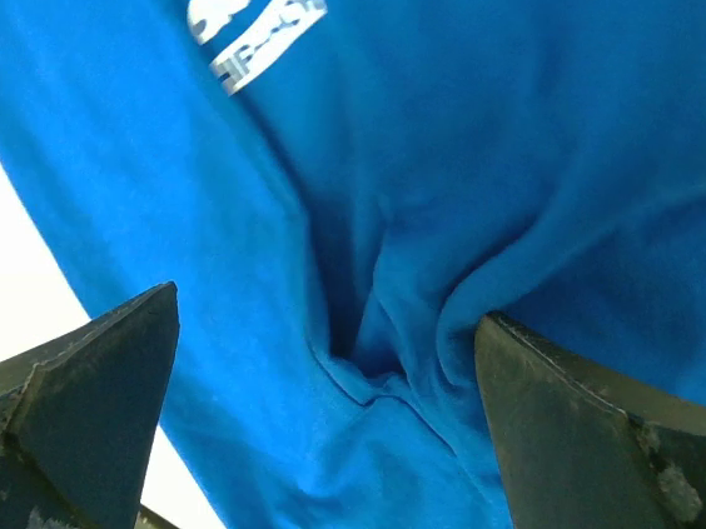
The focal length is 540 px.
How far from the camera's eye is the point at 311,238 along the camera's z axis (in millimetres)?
167

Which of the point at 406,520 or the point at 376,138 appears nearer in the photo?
the point at 376,138

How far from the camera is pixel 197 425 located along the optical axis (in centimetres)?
22.4

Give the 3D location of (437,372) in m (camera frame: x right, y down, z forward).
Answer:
(0.025, 0.032, 0.161)

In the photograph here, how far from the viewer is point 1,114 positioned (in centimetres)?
21.6

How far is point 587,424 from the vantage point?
3.35 inches

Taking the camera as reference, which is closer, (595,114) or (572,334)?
(595,114)

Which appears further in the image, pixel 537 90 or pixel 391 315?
pixel 391 315

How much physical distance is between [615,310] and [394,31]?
3.47 inches

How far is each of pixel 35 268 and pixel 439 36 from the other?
0.215m

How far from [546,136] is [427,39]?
3.7cm

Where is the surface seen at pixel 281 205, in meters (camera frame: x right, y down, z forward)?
(-0.022, -0.018, 0.166)

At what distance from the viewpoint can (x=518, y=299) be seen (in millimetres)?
143

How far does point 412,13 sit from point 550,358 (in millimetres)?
87

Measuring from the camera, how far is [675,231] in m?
0.124

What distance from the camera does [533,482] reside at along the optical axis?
10.7 centimetres

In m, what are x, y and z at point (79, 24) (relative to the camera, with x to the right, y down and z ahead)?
(-0.094, -0.082, 0.179)

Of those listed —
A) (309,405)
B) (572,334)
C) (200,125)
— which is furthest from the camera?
(309,405)

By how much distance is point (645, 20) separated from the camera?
0.112 metres

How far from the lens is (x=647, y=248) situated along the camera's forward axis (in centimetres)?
12.7

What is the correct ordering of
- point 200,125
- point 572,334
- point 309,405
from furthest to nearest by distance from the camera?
point 309,405 > point 200,125 > point 572,334

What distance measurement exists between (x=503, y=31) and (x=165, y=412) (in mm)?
194

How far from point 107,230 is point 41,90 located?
0.190 feet
